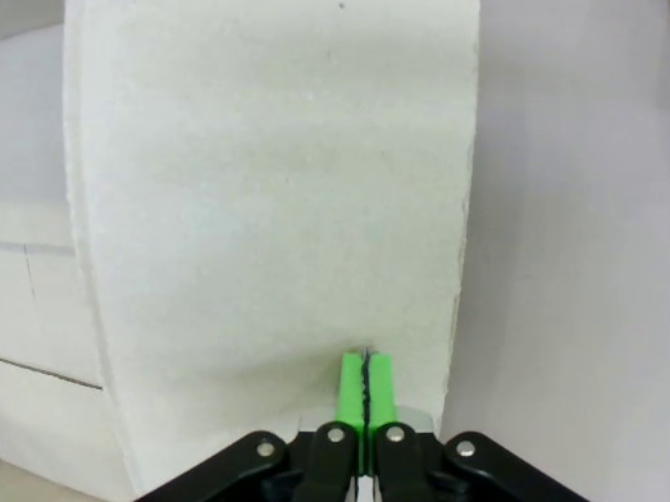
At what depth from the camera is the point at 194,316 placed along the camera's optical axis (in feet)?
0.402

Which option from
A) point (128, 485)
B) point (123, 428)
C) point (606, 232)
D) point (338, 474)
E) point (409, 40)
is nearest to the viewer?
point (338, 474)

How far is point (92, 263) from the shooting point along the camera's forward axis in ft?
0.384

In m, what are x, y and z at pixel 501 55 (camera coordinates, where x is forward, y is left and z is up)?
(0.180, -0.073, 0.086)

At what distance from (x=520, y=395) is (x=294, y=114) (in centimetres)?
19.7

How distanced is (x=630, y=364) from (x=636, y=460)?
0.084 meters

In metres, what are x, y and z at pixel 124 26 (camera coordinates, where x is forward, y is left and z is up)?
(0.100, 0.054, 0.058)

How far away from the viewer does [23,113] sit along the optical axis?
20.7 cm

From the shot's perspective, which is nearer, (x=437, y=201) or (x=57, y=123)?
(x=437, y=201)

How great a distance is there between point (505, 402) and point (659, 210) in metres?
0.132

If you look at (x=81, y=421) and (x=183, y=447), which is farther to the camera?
(x=81, y=421)

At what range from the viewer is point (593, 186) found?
191mm

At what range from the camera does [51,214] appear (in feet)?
0.733

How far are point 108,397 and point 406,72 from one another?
132mm

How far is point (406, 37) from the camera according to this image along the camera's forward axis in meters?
0.111

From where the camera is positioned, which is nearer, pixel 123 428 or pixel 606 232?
pixel 123 428

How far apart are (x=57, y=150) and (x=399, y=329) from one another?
20.2 centimetres

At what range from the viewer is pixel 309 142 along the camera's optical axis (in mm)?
115

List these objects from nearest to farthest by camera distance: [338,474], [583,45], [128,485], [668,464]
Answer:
[338,474]
[583,45]
[668,464]
[128,485]

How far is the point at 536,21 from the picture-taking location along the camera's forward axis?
17.2cm

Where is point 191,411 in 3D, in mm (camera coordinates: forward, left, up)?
(131, 45, -50)

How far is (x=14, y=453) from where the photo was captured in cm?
30.2

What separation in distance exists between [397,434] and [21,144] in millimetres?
248
